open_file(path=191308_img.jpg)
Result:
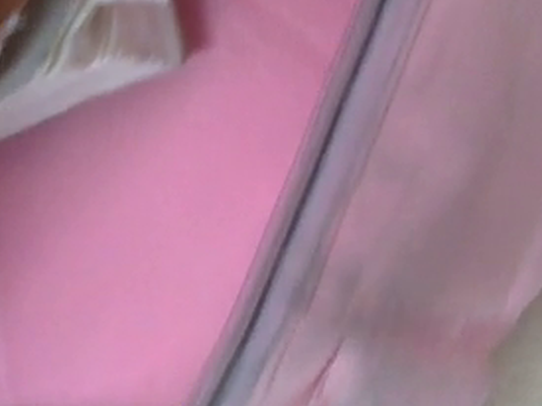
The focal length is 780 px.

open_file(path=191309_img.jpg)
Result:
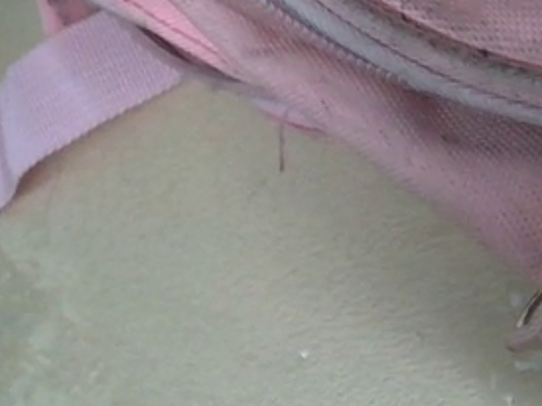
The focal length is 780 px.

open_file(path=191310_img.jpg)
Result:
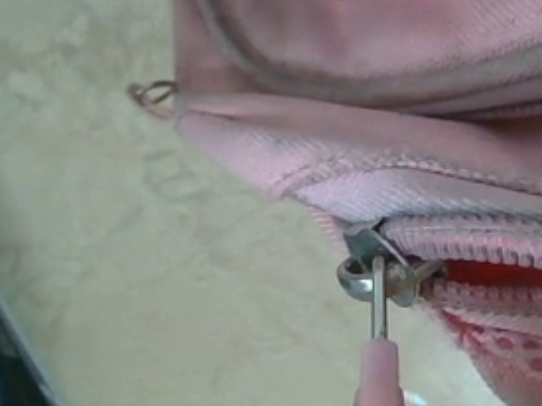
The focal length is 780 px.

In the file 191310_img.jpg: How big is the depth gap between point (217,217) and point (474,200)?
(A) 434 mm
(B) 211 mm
B
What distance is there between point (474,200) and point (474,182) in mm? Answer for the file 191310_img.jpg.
3 mm
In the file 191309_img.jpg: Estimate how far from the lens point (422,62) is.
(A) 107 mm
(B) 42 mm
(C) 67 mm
A
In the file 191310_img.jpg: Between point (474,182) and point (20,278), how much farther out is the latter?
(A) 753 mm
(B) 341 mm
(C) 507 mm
B
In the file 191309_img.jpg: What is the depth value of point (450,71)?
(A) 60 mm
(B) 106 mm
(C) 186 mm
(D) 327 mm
B
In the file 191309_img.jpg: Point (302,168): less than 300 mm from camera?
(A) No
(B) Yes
B
